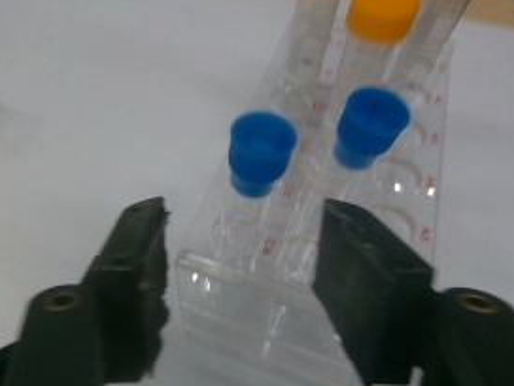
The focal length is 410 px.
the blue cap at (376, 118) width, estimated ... 0.6 in
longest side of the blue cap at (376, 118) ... 0.9 in
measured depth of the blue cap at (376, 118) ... 4.2 in
